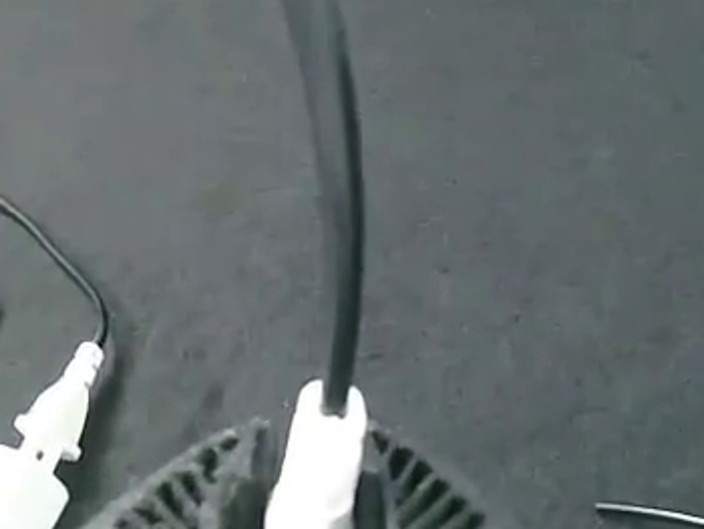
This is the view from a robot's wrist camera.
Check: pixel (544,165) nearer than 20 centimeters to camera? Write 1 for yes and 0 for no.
0
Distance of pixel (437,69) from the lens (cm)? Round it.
around 37 centimeters
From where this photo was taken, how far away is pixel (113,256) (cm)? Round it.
around 36 centimeters
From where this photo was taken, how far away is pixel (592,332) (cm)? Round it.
around 29 centimeters
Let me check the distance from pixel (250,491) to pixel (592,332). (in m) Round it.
around 0.20 meters
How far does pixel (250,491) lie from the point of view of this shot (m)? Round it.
around 0.11 meters
